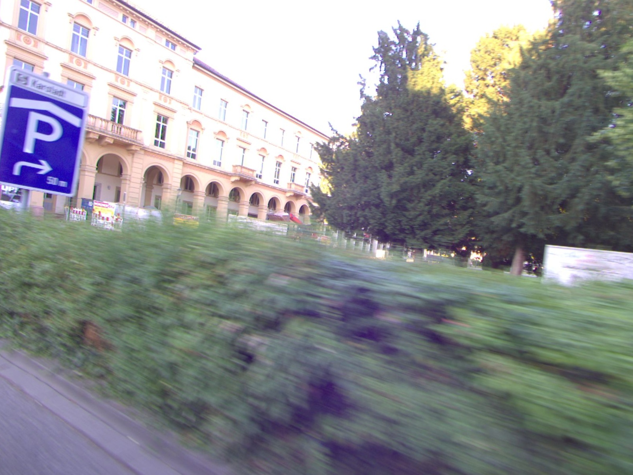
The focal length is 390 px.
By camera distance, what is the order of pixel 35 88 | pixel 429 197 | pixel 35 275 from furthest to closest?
pixel 429 197 > pixel 35 88 > pixel 35 275

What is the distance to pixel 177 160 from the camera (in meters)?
37.6

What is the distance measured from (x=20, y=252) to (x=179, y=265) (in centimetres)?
234

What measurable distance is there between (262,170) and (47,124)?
42865 mm

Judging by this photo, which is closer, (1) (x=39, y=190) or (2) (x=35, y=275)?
(2) (x=35, y=275)

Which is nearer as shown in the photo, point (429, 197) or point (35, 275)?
point (35, 275)

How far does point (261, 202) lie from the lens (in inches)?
1931

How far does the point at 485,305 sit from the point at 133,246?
286 cm

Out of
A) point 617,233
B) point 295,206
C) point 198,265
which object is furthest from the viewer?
point 295,206

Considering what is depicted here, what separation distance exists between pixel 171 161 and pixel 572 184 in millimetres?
33316

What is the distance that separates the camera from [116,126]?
31.9m

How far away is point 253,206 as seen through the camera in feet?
171

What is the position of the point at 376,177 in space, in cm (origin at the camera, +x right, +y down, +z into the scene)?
(316, -296, 2017)

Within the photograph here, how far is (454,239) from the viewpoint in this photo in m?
18.7

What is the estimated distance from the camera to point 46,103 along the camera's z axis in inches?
238

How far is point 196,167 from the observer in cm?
4028

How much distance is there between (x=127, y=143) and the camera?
32621 millimetres

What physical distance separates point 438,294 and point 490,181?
15140 mm

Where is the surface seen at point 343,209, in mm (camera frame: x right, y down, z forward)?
(1406, -1328, 19561)

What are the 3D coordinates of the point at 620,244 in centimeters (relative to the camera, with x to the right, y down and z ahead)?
(1313, 27, 1604)

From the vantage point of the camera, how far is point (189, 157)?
131 ft

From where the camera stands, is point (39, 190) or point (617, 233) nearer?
point (39, 190)

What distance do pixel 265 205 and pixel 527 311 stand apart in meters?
47.8
